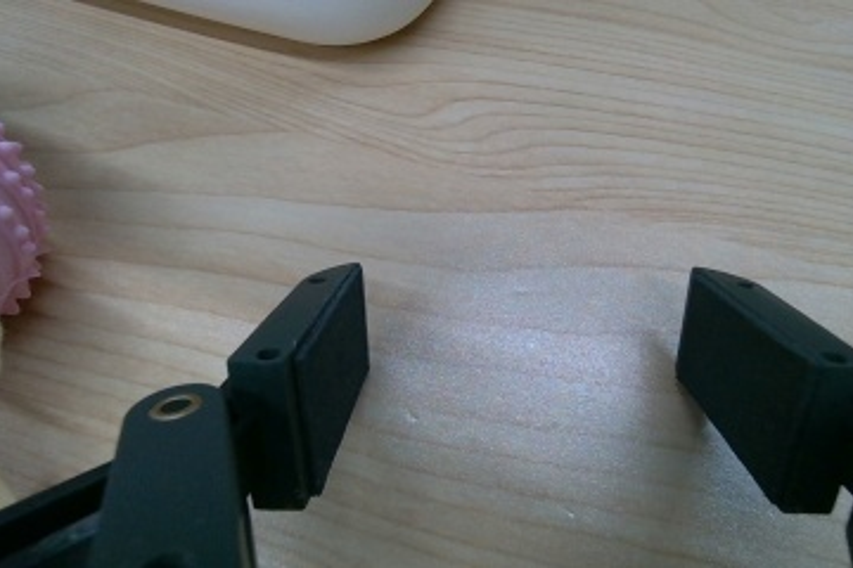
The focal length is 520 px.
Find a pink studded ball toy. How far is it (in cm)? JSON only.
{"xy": [13, 218], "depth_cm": 9.2}
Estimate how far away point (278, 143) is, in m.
0.13
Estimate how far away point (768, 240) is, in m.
0.12
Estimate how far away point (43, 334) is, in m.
0.11
